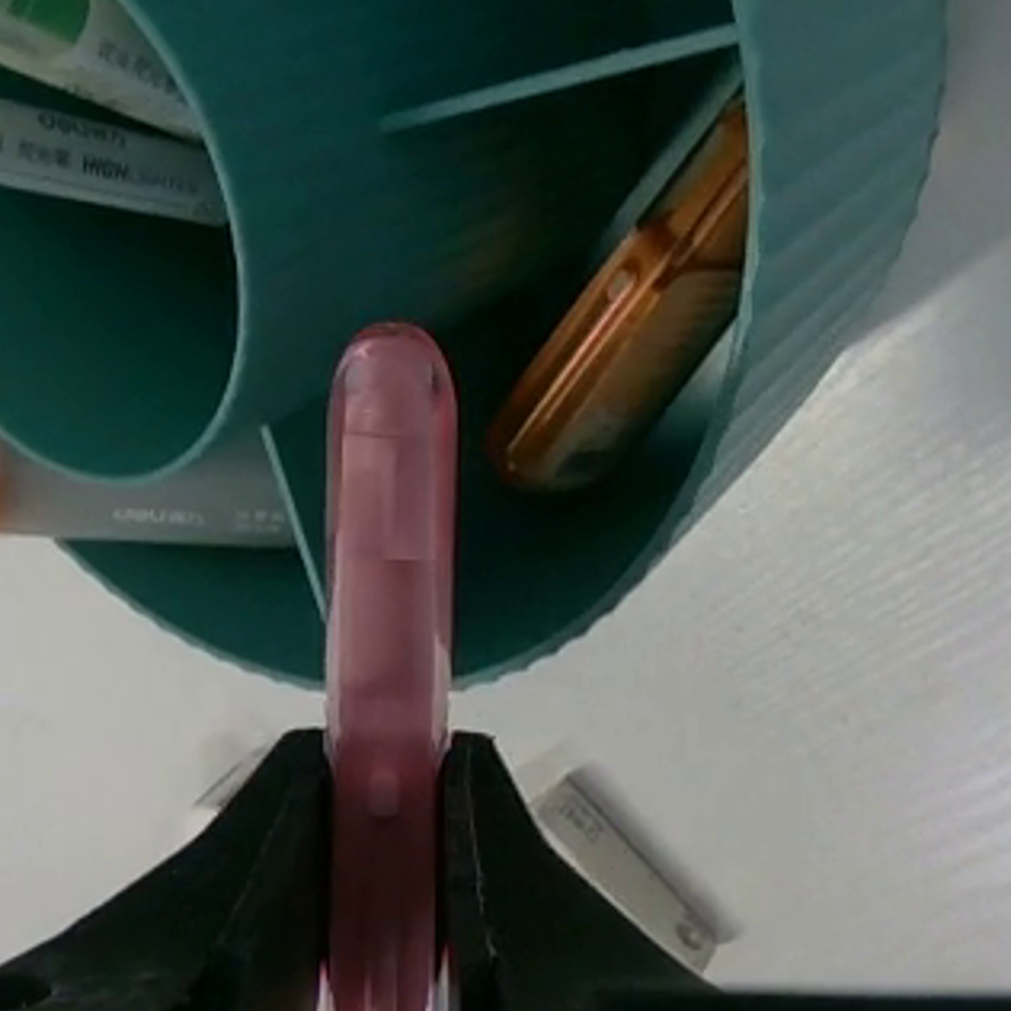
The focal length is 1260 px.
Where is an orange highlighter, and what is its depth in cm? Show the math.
Location: (654, 308)
Opposite edges: (599, 273), (707, 354)
Apparent span = √((707 - 599)² + (354 - 273)²) = 135 px
True span ≈ 2.0 cm
Depth = focal length · true span / apparent span = 1260 · 2.0 / 135 = 18.7 cm
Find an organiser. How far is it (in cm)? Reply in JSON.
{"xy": [433, 49], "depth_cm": 14.1}
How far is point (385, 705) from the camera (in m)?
0.128
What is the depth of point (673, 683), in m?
0.270
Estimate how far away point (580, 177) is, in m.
0.175
